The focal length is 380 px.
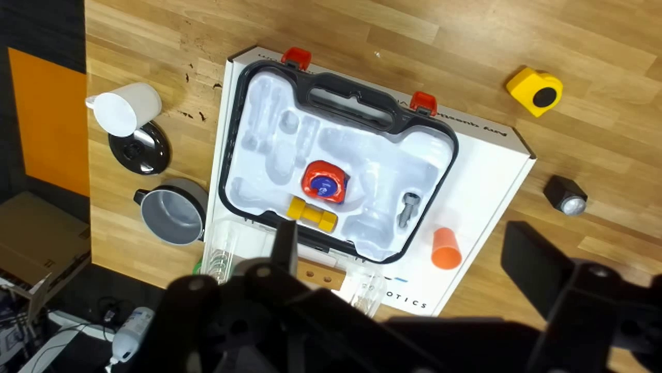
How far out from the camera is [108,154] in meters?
0.759

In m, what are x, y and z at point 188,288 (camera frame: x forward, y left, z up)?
(0.104, 0.039, -0.027)

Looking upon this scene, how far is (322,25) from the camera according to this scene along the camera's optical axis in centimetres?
56.6

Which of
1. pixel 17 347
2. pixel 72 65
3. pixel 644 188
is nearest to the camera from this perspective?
pixel 644 188

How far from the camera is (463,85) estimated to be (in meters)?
0.569

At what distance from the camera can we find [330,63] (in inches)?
23.23

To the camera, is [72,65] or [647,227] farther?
[72,65]

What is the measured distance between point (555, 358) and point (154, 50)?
2.308ft

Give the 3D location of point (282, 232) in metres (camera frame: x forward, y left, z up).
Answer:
(0.142, 0.018, -0.017)

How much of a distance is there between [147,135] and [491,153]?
588mm

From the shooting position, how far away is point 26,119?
1.797 m

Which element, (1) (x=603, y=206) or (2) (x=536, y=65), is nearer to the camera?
(2) (x=536, y=65)

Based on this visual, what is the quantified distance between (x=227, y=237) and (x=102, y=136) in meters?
0.344

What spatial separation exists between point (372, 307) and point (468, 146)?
1.000 ft

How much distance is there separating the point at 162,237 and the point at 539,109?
2.352 feet

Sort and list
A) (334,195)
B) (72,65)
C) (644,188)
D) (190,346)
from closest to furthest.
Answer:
(190,346) → (334,195) → (644,188) → (72,65)

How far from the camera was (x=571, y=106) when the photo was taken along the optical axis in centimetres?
55.2

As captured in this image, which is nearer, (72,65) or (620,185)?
(620,185)

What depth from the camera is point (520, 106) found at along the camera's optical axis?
56.8cm

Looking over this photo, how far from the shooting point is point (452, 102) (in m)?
0.584

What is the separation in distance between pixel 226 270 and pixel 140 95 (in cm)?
33.2

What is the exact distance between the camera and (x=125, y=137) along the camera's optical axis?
712 mm

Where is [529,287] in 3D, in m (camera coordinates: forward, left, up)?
(0.138, -0.072, -0.036)
